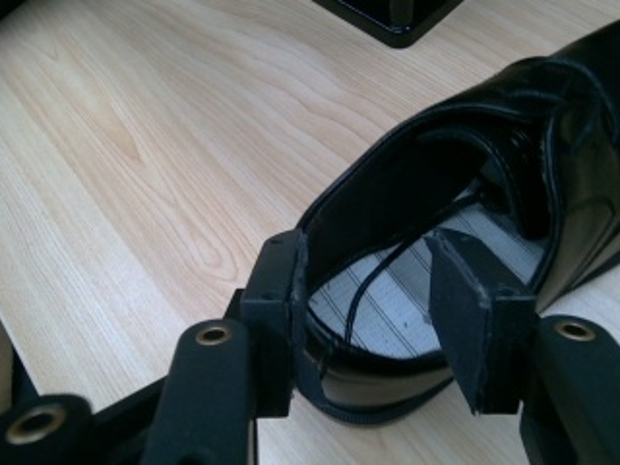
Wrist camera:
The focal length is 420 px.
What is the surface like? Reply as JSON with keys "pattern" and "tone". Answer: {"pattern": "wood grain", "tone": "light"}
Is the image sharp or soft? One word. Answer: Soft
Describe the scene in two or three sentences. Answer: Two black gripper fingers reach over a shiny black item that looks like a shoe, with a grey lined interior and a dark cord inside. It rests on a pale surface with a wood-grain pattern. Part of a black base is visible at the top edge.
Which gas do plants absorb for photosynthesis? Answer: Carbon dioxide
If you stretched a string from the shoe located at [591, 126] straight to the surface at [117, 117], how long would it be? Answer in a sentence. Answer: It's about 301 mm.
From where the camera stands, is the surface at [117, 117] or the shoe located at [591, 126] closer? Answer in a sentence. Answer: That would be the shoe located at [591, 126].
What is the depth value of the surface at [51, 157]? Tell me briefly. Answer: 310 mm.
